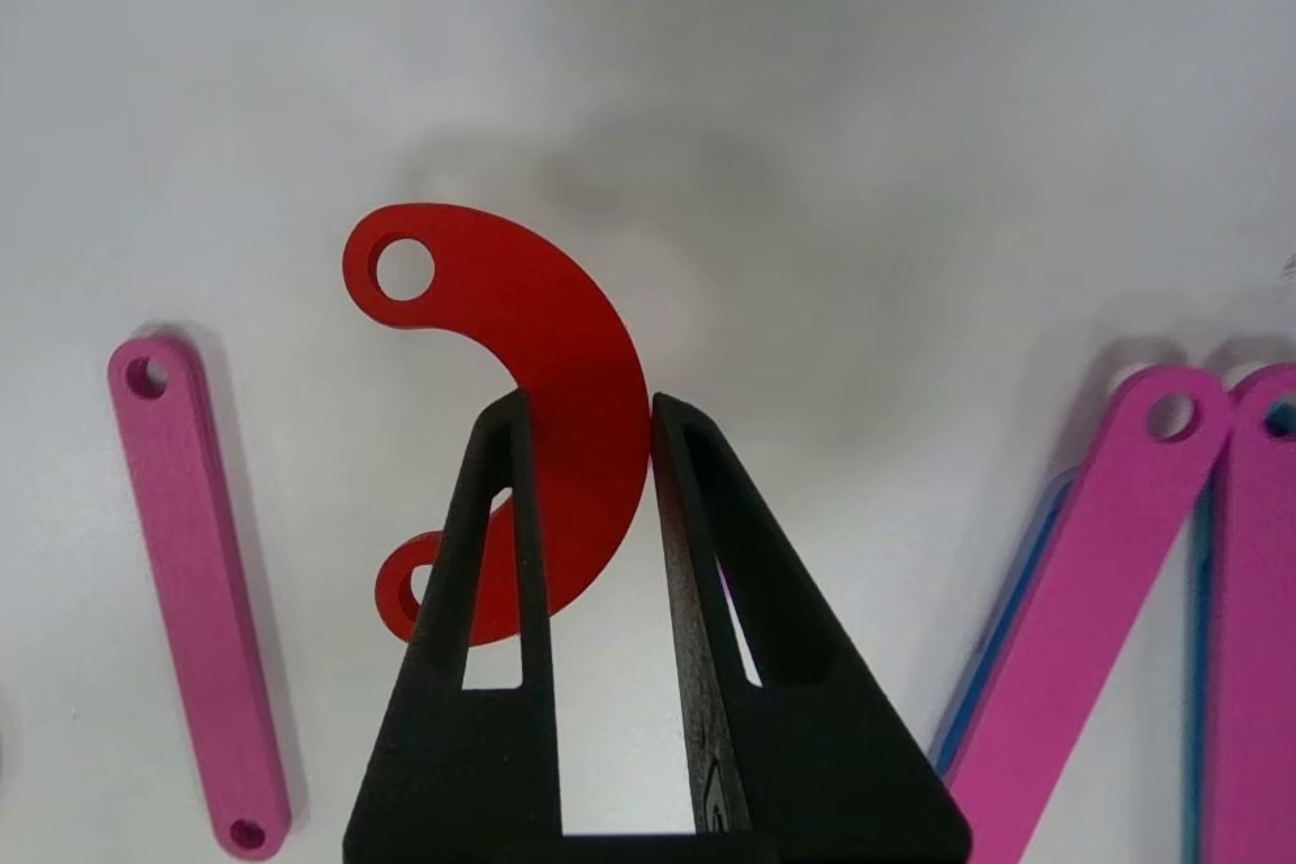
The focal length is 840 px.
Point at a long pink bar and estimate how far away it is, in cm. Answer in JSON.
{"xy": [155, 373], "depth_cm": 18.2}
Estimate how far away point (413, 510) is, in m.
0.184
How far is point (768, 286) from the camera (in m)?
0.164
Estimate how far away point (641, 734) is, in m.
0.191
